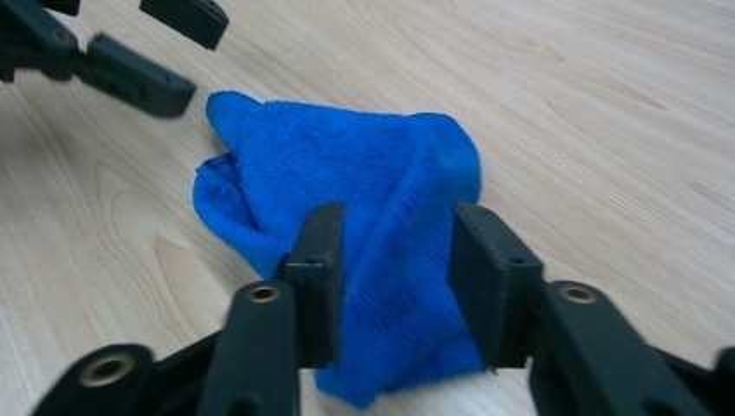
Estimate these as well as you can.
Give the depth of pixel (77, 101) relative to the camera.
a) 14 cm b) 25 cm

b

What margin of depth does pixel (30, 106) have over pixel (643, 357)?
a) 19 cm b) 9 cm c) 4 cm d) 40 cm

a

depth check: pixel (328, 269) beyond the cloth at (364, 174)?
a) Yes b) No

b

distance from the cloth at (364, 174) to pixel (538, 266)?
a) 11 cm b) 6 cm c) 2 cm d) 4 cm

a

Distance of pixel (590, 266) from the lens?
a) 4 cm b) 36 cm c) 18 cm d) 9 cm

c

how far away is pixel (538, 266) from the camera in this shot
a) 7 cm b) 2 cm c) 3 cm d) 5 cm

a

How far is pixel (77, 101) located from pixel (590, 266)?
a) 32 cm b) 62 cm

a

